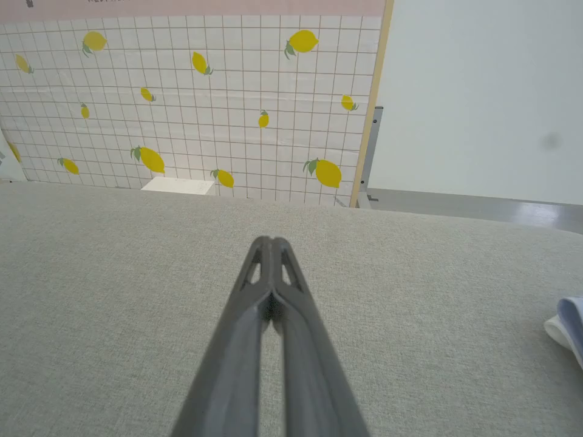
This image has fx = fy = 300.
Is point column 433, row 225 located more distant from the camera compared to point column 50, row 45? (yes/no)

no

Say how far point column 172, row 343 is from point column 527, row 167. Answer in cm.

121.9 cm

Depth to point column 532, row 182, please. Answer in cm.

107.0 cm

Please tell me the depth of point column 86, row 411 as seen from the camera. Answer in cm.

18.9 cm

For this image, determine the depth of point column 172, row 343. Answer in cm.

23.6 cm

Quick one: point column 300, row 50 or point column 527, row 167, which is farther out from the camera?

point column 527, row 167

Find the real distance, not the image one, between point column 433, row 225 and point column 532, row 182. Answer in cm.

89.9 cm

